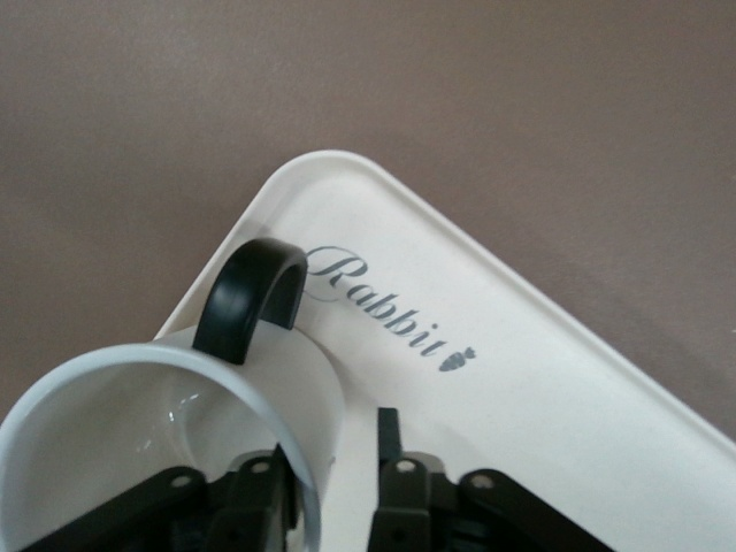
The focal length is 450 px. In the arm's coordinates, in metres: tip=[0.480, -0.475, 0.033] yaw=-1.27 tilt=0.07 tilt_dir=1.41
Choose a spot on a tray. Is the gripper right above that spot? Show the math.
Tray: at (432, 332)
Going straight down, the gripper lands at: (343, 449)
Gap right in the picture ≈ 0.036 m
Gap up in the picture ≈ 0.037 m
Picture right, in the arm's axes = (cos(yaw), sin(yaw)) = (cos(-1.27), sin(-1.27)) = (0.296, -0.955)
Picture up, in the arm's axes = (-sin(yaw), cos(yaw)) = (0.955, 0.296)
Move = gap right * picture right + gap up * picture up = 0.036 * (0.296, -0.955) + 0.037 * (0.955, 0.296) = (0.046, -0.023) m
Target = tip + move = (0.480, -0.475) + (0.046, -0.023) = (0.526, -0.498) m
Length of the move = sqrt(0.046^2 + (-0.023)^2) = 0.051 m
Lined up (within 0.02 m)? 0.051 >= 0.02, so no
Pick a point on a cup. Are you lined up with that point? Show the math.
Cup: at (87, 407)
Going straight down, the gripper lands at: (343, 449)
Gap right in the picture ≈ -0.077 m
Gap up in the picture ≈ 0.025 m
Picture right, in the arm's axes = (cos(yaw), sin(yaw)) = (cos(-1.27), sin(-1.27)) = (0.296, -0.955)
Picture up, in the arm's axes = (-sin(yaw), cos(yaw)) = (0.955, 0.296)
Move = gap right * picture right + gap up * picture up = -0.077 * (0.296, -0.955) + 0.025 * (0.955, 0.296) = (0.001, 0.081) m
Target = tip + move = (0.480, -0.475) + (0.001, 0.081) = (0.481, -0.394) m
Length of the move = sqrt(0.001^2 + 0.081^2) = 0.081 m
Lined up (within 0.02 m)? 0.081 >= 0.02, so no
